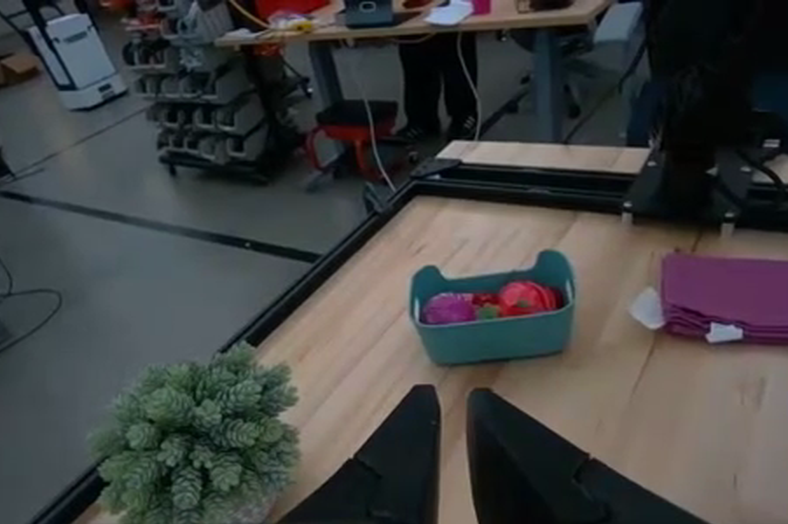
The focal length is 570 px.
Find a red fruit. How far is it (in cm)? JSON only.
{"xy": [525, 299], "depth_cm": 52.9}
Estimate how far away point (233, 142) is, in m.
3.123
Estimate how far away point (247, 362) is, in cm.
42.7
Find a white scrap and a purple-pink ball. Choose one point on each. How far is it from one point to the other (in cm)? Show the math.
White scrap: at (645, 310), depth ≈ 52.8 cm
Purple-pink ball: at (446, 310), depth ≈ 54.5 cm
Difference across the image ≈ 18.5 cm
Depth difference = 54.5 - 52.8 = 1.7 cm
Distance = √(difference across the image² + depth difference²) = √(18.5² + 1.7²) = 18.6 cm
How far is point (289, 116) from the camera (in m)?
3.271
